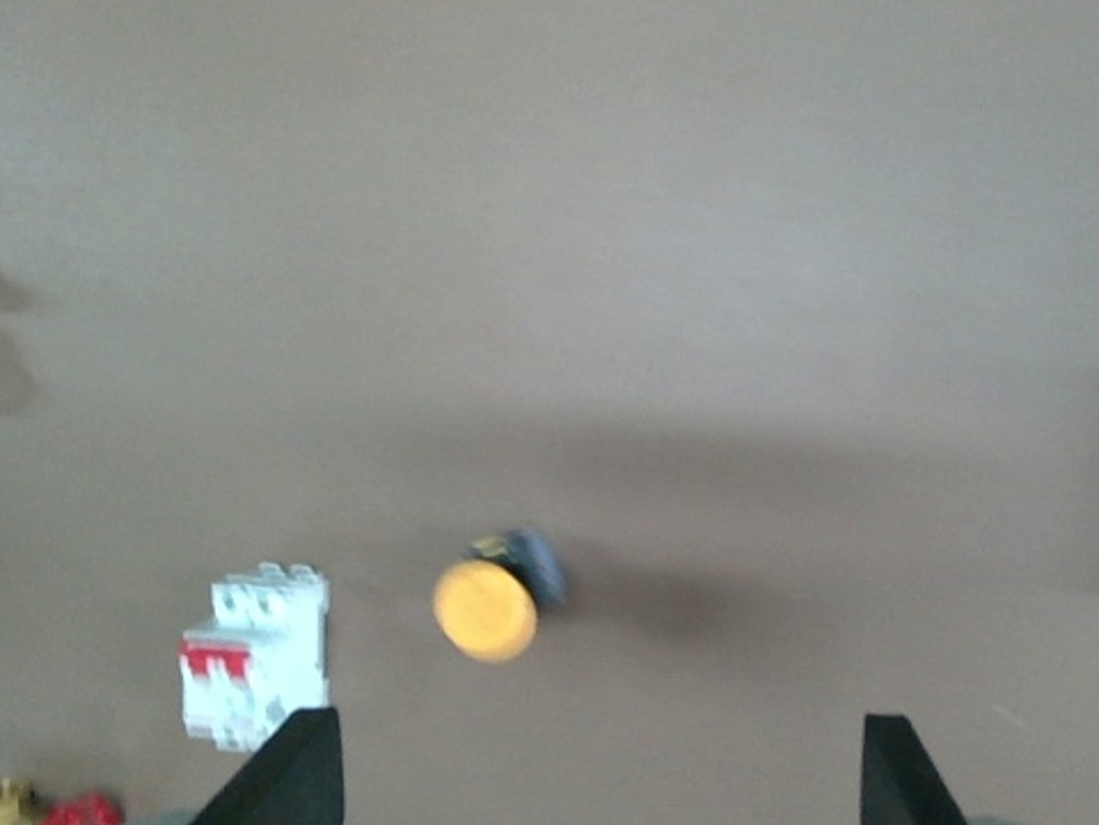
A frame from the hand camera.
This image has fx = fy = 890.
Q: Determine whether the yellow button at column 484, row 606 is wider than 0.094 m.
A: No.
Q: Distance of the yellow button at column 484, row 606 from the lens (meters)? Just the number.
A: 0.367
